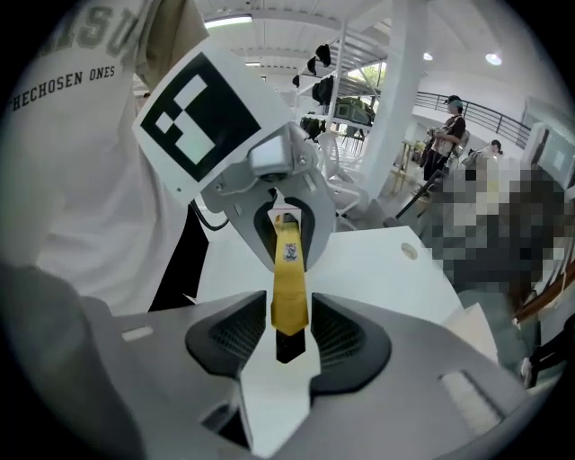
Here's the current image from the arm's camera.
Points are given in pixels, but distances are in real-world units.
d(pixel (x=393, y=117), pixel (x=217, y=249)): 1523 mm
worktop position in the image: (x=386, y=260)
